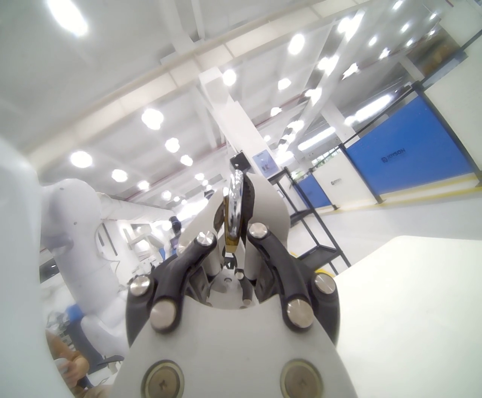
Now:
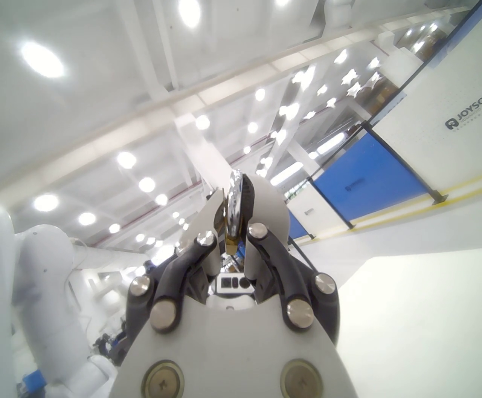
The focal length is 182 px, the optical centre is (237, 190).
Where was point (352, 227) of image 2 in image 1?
[381, 201]
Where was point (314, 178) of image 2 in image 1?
[347, 146]
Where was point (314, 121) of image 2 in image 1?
[356, 79]
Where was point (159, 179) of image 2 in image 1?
[184, 139]
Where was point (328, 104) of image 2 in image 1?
[376, 58]
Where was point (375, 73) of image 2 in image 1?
[435, 26]
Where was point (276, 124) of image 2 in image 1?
[312, 80]
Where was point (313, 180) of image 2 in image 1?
[345, 147]
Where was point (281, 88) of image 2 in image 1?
[322, 38]
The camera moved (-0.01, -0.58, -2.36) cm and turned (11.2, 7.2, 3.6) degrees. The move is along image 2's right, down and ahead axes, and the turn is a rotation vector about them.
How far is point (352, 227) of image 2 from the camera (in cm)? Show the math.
In image 1: (381, 201)
Lens distortion: too large to triangulate
Estimated depth ≈ 298.5 cm
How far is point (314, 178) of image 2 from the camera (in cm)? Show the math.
In image 1: (347, 146)
Lens distortion: small
Corrected for the turn = (347, 146) rotated by (-11.2, -7.2, -3.6) degrees = (314, 178)
Shift in x = 314 - 314 = 0 px, too small to triangulate
Estimated depth ≈ 321.0 cm
